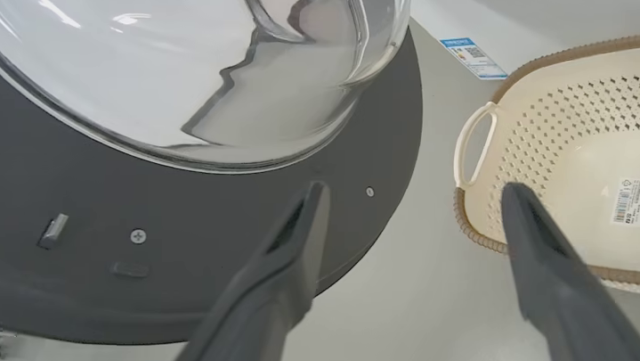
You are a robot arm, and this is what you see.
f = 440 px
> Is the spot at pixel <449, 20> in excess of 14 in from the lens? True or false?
true
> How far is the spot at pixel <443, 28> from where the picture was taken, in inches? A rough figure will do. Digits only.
23
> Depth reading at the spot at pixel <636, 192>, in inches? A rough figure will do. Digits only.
17
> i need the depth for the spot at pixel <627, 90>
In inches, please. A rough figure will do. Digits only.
16
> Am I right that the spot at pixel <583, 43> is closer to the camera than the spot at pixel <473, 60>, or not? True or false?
true
